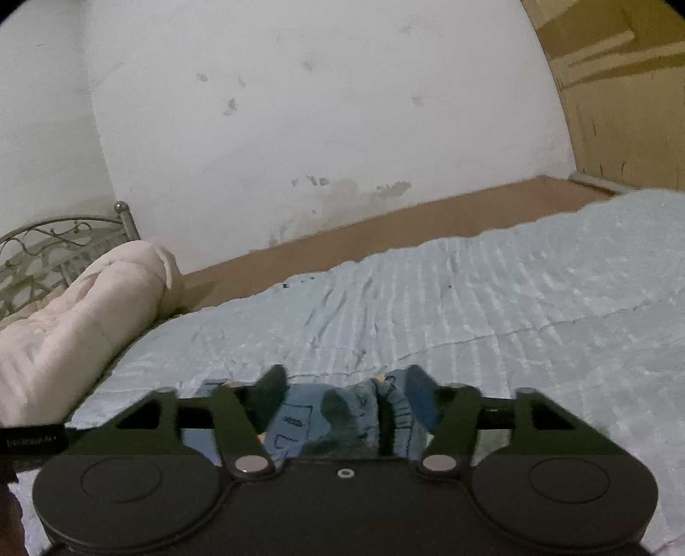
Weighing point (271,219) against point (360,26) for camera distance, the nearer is point (360,26).
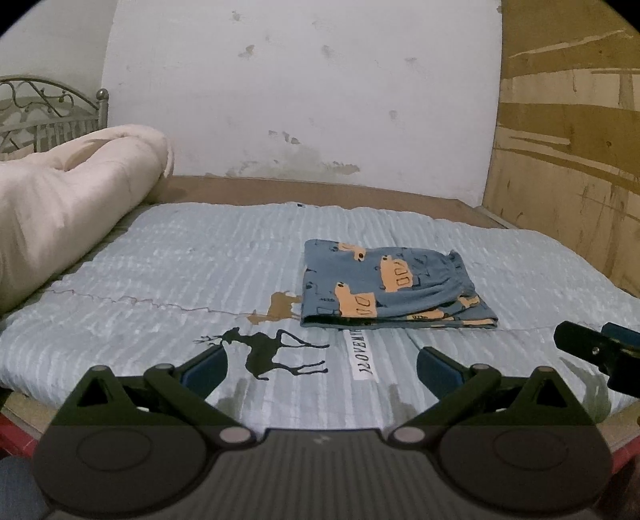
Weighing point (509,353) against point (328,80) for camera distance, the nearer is point (509,353).
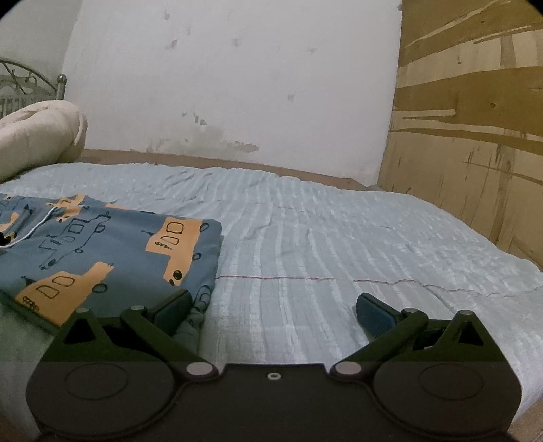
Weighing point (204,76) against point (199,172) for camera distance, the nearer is point (199,172).
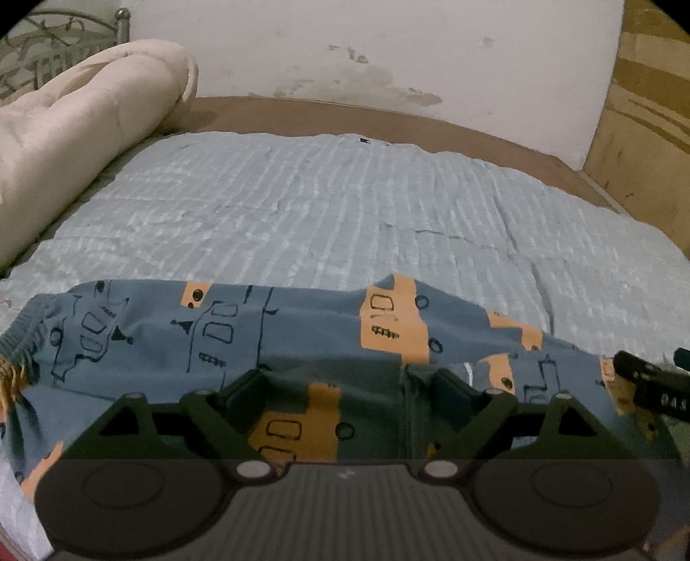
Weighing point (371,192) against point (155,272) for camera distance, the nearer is point (155,272).
